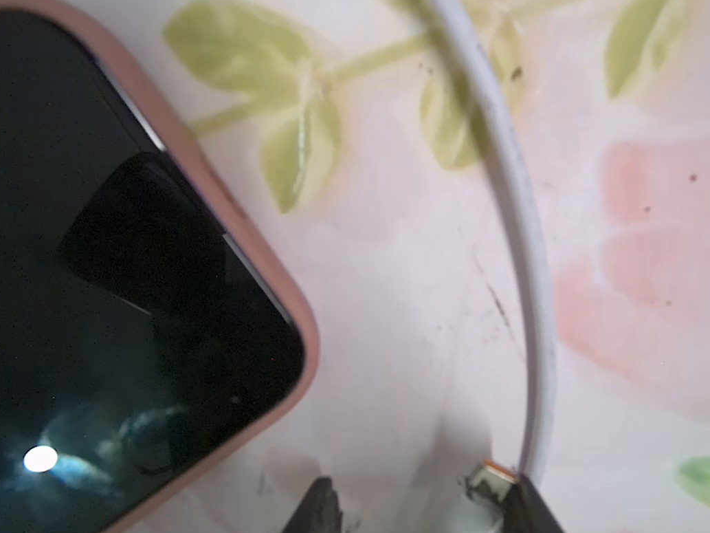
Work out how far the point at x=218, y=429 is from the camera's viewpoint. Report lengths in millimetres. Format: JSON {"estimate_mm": 85}
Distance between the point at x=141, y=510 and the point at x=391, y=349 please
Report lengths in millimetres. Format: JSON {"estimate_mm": 50}
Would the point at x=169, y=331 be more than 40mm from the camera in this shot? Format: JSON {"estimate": true}
